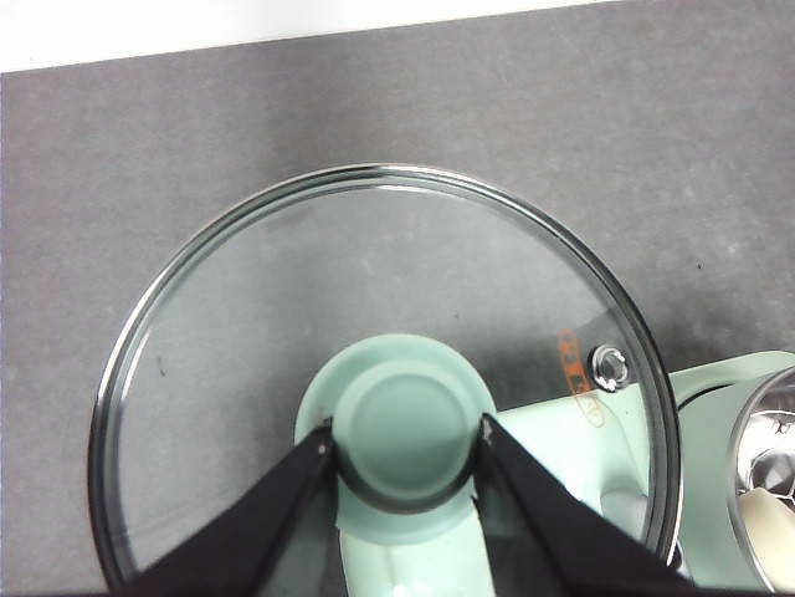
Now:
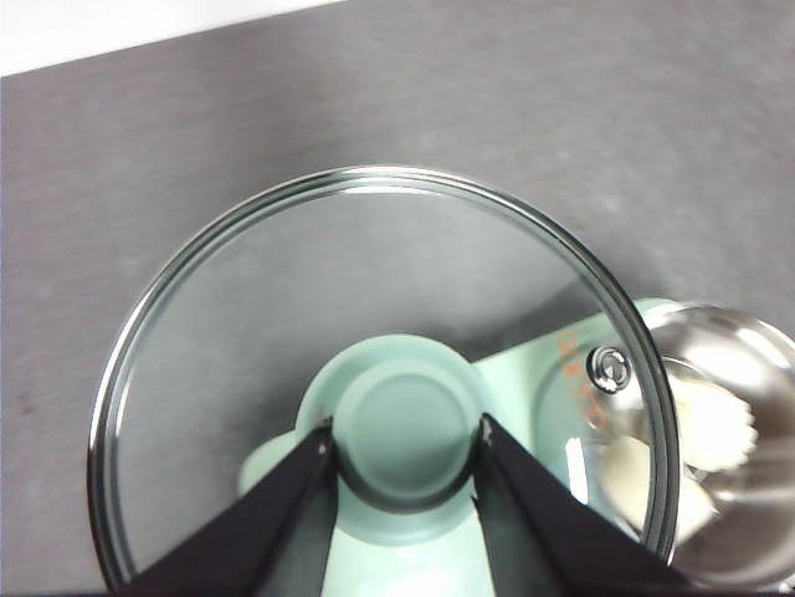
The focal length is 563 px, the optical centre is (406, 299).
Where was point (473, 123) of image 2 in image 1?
[601, 151]
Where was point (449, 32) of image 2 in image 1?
[584, 60]
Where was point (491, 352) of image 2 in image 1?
hidden
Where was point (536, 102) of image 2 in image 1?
[664, 138]
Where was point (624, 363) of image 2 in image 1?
moved
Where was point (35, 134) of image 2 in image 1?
[185, 113]
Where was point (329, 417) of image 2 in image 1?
on the gripper
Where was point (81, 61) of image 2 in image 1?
[233, 48]
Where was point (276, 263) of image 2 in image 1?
[398, 265]
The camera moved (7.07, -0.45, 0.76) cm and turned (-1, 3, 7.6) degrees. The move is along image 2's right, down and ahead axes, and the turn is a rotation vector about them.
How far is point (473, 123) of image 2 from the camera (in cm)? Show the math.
In image 1: (601, 151)
Lens distortion: small
Without the rotation = (601, 151) rotated by (1, -3, -7.6) degrees = (548, 121)
Shift in x = 548 - 473 = 75 px
Pixels from centre = 548 - 406 = 142 px
Depth = (focal length * move right - pixels from centre * move ahead) / shift = (563 * 7.07 - 142 * 0.76) / 75 = (3980.41 - 107.92) / 75 = 3872.49 / 75 = 51.6 cm
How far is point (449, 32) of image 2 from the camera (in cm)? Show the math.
In image 1: (584, 60)
Lens distortion: small
Without the rotation = (584, 60) rotated by (1, -3, -7.6) degrees = (520, 32)
Shift in x = 520 - 449 = 71 px
Pixels from centre = 520 - 406 = 114 px
Depth = (focal length * move right - pixels from centre * move ahead) / shift = (563 * 7.07 - 114 * 0.76) / 71 = (3980.41 - 86.64) / 71 = 3893.77 / 71 = 54.8 cm
